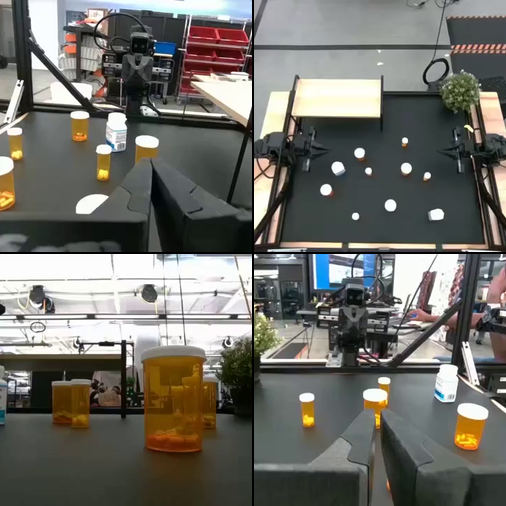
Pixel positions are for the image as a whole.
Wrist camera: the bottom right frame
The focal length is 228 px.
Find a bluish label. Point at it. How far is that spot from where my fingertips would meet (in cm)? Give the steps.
Where the fingertips would meet: pixel (375, 421), depth ≈ 11.0 cm
Bluish label: pixel (446, 385), depth ≈ 53.2 cm
Ahead = object depth - fingertip depth = 53.2 - 11.0 = 42.2 cm
Right of the fingertips ≈ 20.7 cm
Down from the fingertips ≈ -1.2 cm
Straight-line distance = sqrt(ahead^2 + right^2 + down^2) = sqrt(42.2^2 + 20.7^2 + (-1.2)^2) = 47.0 cm
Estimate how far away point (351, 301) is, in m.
0.581
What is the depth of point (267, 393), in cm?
58.6
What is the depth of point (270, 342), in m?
0.636
